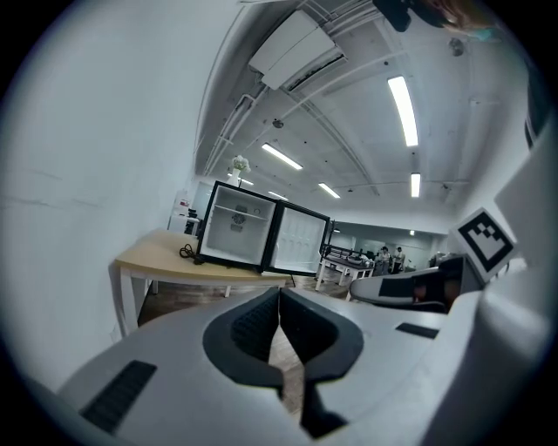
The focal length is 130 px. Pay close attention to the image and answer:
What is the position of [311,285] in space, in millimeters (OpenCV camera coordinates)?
(777, 1512, 2962)

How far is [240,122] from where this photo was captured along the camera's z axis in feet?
7.268

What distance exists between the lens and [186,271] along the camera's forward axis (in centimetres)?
52.7

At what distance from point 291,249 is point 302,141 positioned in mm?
3852

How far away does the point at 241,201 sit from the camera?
0.989 metres

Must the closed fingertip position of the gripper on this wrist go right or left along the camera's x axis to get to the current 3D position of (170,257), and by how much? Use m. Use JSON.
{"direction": "left", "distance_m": 0.618}

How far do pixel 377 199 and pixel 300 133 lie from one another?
14.249ft

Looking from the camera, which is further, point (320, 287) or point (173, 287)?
point (320, 287)

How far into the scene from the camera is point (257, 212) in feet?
3.424

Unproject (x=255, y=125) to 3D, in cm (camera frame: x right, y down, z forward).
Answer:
(-68.3, -284.0, 326.1)

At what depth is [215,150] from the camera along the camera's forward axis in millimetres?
3353

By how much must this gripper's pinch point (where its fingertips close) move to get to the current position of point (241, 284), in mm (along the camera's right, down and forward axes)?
(-224, 301, 591)

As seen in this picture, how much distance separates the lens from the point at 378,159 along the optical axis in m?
3.086

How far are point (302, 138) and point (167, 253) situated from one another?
4.108m

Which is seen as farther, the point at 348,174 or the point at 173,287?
the point at 348,174

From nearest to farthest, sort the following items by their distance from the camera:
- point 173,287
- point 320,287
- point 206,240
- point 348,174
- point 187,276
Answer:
point 187,276 → point 206,240 → point 173,287 → point 320,287 → point 348,174

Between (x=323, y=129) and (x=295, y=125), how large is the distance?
0.820m

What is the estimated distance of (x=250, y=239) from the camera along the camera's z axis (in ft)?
3.351

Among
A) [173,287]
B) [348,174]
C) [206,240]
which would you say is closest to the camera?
[206,240]

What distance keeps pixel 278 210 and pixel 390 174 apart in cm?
480.3

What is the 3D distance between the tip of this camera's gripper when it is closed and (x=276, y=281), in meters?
0.815

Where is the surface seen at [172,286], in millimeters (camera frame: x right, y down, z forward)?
(-1426, 843, 1364)

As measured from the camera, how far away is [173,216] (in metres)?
1.991

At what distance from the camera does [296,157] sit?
4.491 metres

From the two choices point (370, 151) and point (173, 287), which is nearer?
point (173, 287)

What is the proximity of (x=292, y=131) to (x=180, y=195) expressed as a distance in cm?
328.0

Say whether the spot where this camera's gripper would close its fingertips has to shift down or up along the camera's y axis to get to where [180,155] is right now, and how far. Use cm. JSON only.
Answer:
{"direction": "up", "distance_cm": 90.1}
